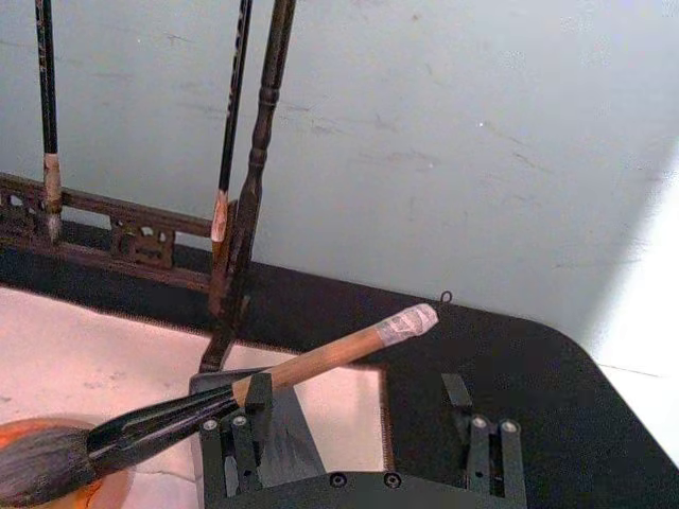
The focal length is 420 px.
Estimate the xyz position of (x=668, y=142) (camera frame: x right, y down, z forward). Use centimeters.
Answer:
(33.9, -11.5, 42.3)

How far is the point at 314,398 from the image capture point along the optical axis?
0.317 meters

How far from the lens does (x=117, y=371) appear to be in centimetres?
30.1

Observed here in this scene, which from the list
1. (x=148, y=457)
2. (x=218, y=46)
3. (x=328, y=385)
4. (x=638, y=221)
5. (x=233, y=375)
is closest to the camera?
(x=148, y=457)

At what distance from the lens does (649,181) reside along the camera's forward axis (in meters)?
0.441

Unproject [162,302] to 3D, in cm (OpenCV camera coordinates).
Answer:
(-15.8, 4.4, 37.8)

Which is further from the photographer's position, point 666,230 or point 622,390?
point 622,390

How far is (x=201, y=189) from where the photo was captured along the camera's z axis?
1.531 feet

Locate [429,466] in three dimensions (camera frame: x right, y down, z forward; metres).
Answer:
(0.064, 0.146, 0.287)

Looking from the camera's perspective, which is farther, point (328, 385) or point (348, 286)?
point (348, 286)

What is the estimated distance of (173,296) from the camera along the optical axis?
0.389 meters

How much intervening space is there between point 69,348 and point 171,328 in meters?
0.075

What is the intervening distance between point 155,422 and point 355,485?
0.141m

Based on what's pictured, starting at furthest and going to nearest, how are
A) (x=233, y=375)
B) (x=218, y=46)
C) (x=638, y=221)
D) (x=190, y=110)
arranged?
(x=638, y=221), (x=190, y=110), (x=218, y=46), (x=233, y=375)

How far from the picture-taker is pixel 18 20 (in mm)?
406

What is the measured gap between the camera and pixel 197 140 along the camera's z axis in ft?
1.458

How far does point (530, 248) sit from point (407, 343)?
0.192 m

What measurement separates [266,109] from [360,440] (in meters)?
0.233

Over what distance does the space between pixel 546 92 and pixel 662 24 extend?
107mm

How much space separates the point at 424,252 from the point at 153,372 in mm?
312

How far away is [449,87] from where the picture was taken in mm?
411

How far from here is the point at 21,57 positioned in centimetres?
42.0

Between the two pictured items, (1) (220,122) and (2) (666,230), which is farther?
(2) (666,230)
